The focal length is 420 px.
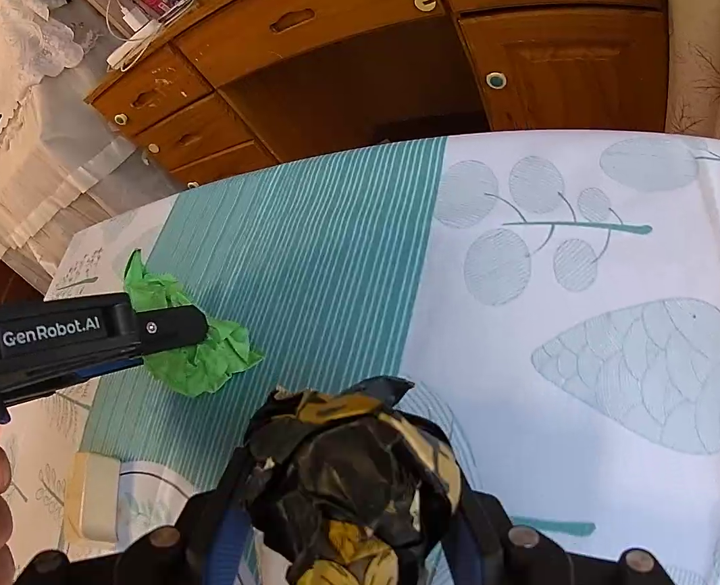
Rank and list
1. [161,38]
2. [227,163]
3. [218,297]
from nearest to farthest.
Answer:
[218,297], [161,38], [227,163]

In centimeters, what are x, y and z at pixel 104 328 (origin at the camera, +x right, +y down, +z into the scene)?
(-7.9, 0.9, 11.0)

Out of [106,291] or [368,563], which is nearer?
[368,563]

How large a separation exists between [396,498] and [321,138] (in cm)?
108.8

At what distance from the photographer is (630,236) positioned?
0.480ft

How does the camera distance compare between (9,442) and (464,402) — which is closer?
(464,402)

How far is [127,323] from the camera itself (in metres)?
0.117

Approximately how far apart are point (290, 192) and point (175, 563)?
22.4 cm

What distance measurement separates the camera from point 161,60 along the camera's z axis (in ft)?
2.221

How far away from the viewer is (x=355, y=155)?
24.1 cm

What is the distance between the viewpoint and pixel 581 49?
497 millimetres

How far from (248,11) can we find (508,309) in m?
0.693

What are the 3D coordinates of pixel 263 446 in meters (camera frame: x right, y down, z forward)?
(-0.024, 0.037, 0.094)

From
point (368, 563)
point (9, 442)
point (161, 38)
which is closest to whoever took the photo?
point (368, 563)

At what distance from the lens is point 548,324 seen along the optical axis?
0.478ft

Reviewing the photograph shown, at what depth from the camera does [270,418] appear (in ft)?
0.346

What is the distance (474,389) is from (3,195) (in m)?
1.671

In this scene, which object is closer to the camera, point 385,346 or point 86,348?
point 86,348

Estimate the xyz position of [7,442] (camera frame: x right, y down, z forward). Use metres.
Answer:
(-0.393, 0.150, 0.312)

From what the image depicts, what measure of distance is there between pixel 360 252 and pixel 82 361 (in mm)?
136

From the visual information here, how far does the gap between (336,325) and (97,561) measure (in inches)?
5.55

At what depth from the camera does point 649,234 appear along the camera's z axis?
14.2 centimetres

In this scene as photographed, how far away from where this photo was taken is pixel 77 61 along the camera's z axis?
2.620ft
